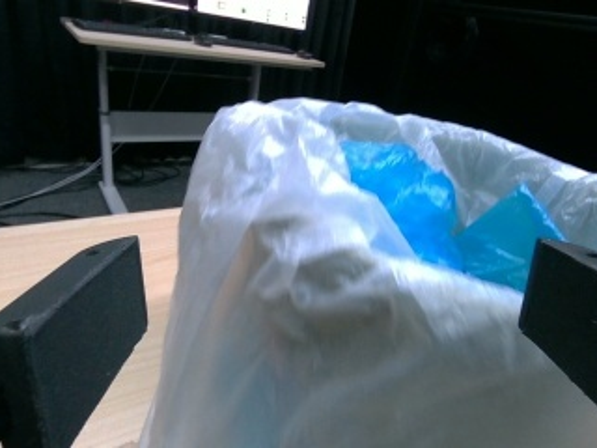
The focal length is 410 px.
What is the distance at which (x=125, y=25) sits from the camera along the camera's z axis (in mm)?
1719

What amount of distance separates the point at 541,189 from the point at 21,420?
0.32 metres

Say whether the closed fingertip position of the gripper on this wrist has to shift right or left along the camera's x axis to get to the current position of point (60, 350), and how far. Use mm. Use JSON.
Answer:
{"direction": "left", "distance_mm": 46}

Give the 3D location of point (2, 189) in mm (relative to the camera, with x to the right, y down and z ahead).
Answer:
(-1374, -161, 1863)

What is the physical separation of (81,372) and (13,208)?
2093mm

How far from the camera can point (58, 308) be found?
2.44 inches

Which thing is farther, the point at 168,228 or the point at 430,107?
the point at 430,107

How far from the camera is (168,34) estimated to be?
1.71 m

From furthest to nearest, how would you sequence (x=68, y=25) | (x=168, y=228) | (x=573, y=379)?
(x=68, y=25) > (x=168, y=228) > (x=573, y=379)

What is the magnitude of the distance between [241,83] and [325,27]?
54.0cm

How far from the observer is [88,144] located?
2160 millimetres

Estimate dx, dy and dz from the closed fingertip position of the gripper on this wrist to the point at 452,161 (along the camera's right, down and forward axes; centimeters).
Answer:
(10.9, -5.5, 19.7)

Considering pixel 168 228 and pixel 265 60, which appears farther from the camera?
pixel 265 60

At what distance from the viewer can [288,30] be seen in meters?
2.12

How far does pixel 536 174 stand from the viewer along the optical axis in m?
0.29

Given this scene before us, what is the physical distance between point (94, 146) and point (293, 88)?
1202 mm

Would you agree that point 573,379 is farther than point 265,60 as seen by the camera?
No

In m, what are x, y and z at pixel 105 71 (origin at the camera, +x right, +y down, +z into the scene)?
(-0.794, -0.626, 1.655)

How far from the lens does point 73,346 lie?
0.215 feet

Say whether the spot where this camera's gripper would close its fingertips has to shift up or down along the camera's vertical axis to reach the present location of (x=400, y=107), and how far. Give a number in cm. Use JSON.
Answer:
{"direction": "up", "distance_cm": 50.9}

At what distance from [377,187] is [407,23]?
1.66m

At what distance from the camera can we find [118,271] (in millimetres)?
80

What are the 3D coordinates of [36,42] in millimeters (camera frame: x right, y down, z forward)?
(-1189, -827, 1819)

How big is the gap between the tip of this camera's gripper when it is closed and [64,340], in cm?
6.9

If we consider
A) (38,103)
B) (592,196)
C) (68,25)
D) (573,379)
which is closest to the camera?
(573,379)

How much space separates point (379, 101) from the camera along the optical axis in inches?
71.21

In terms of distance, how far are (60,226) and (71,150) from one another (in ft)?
6.39
